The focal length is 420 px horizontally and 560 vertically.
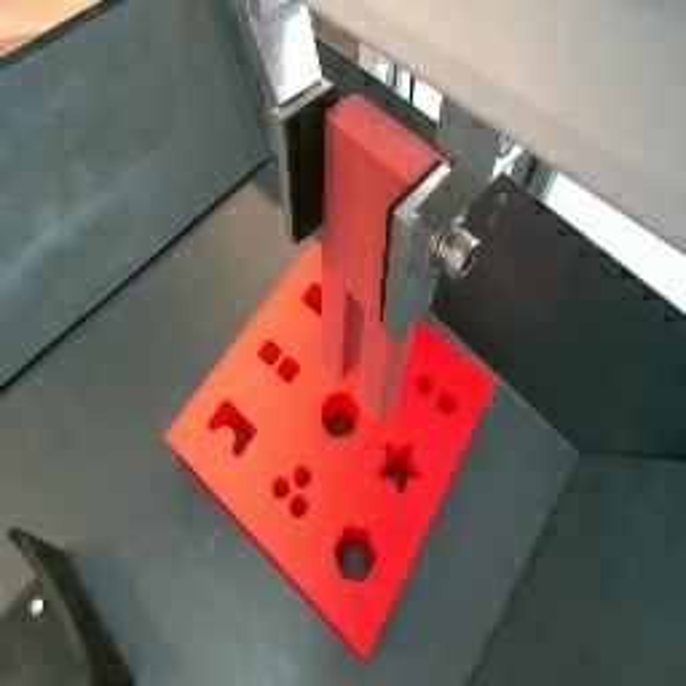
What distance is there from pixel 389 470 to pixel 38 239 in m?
0.43

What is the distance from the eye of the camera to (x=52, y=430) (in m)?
0.44

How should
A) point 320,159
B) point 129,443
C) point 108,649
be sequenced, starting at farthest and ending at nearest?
point 129,443
point 108,649
point 320,159

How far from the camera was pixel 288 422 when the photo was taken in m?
0.40

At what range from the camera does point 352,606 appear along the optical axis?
33.4 centimetres

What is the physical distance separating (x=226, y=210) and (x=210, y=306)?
119mm

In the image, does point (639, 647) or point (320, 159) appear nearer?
point (320, 159)

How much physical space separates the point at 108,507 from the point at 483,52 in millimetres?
452

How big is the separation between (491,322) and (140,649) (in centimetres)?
41.7

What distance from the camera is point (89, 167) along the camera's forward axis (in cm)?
48.9

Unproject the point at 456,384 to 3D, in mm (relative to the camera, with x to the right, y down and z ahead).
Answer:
(120, 31, 414)

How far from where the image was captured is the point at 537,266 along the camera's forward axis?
0.40 metres

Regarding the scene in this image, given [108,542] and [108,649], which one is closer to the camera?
[108,649]

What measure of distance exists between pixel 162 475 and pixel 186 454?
63 millimetres

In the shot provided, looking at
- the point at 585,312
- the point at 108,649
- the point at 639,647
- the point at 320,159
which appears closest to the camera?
the point at 320,159

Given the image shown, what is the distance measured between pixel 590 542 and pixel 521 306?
0.574 ft

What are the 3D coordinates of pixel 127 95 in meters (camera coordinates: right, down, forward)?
(-0.254, -0.227, 0.506)

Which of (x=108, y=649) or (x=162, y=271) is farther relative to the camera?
(x=162, y=271)

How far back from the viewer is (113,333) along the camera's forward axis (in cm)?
48.9

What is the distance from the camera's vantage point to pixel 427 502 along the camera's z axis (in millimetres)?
368

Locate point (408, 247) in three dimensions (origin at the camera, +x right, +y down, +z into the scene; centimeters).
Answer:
(1.9, -1.9, 10.9)

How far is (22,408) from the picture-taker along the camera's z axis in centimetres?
45.1

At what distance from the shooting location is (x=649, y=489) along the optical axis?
1.210ft
